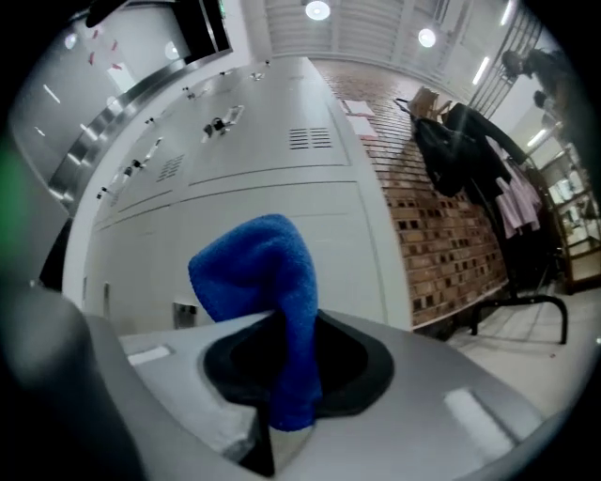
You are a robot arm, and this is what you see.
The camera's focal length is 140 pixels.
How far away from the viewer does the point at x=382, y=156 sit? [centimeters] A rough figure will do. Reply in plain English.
In camera coordinates, the point at x=382, y=156 has a depth of 76 cm.

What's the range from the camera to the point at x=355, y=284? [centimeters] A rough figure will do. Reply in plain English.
Looking through the camera, the point at x=355, y=284 is about 13 cm away.

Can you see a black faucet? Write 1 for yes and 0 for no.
0

